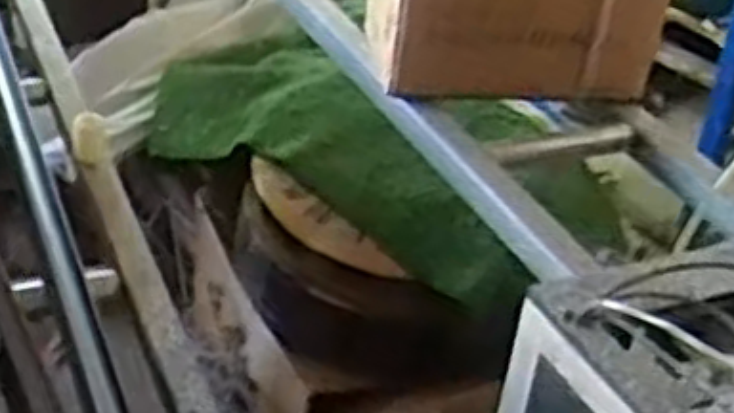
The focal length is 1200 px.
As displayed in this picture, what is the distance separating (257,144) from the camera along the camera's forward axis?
179.9 cm

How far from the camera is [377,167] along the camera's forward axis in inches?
67.62

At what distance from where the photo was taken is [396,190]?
5.482 feet

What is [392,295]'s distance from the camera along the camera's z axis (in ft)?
5.48

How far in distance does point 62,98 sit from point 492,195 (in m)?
0.64

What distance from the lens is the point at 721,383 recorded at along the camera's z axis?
3.543 feet

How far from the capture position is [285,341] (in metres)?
1.76

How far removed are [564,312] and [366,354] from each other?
0.57 m

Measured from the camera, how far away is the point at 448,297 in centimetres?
162.2

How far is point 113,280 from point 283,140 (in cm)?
56.7

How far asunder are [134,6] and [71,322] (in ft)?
4.36

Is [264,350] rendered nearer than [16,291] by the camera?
No

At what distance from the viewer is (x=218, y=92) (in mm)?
2028

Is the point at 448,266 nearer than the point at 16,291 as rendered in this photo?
No

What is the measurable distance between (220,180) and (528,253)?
2.644ft

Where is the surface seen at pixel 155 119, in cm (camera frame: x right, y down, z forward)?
(-37.4, -15.5, 209.4)

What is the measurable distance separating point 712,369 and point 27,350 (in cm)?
62.2

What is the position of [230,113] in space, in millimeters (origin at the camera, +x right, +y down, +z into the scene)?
(-225, -153, 1962)

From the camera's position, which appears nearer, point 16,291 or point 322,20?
point 16,291

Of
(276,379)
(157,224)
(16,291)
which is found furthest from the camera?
(157,224)

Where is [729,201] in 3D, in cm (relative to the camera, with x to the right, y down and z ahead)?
(37.5, -0.4, 133.1)

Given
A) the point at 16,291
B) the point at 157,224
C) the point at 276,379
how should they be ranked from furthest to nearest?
1. the point at 157,224
2. the point at 276,379
3. the point at 16,291

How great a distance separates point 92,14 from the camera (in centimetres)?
237.2
